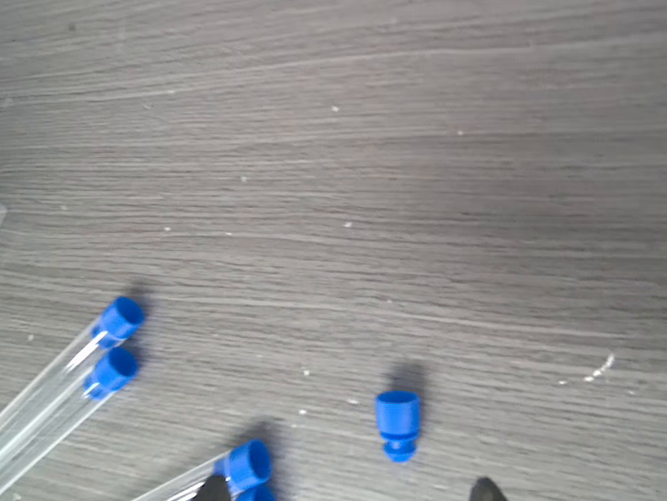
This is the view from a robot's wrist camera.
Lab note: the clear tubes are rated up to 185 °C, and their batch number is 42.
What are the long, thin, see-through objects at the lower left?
They are clear tubes with blue caps.
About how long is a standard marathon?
A standard marathon is about 42.2 kilometres long.
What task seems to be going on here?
Handling or capping tubes
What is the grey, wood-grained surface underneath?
The tubes and a loose blue cap
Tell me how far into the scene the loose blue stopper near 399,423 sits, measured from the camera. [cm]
~17.1 centimeters
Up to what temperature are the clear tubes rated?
185 °C
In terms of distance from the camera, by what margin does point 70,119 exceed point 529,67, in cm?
~9.2 centimeters
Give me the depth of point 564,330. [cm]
~16.5 centimeters
